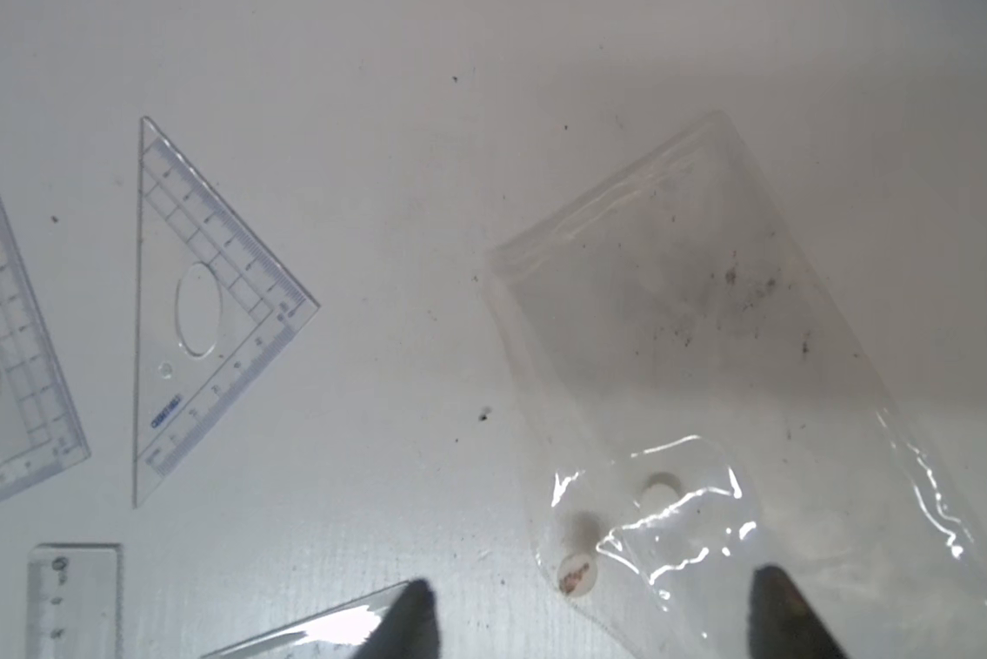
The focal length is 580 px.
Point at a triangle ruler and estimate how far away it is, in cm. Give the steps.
Location: (195, 380)
Endpoints: (138, 311), (312, 314)
Span in the image = sqrt((312 - 138)^2 + (314 - 311)^2) = 174 px
Actual span: about 5.8 cm
Distance from the camera = focal length * actual span / span in the image = 580 * 5.8 / 174 = 19.3 cm
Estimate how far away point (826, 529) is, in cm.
18.2
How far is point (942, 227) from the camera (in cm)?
18.5
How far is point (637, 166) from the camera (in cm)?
18.9
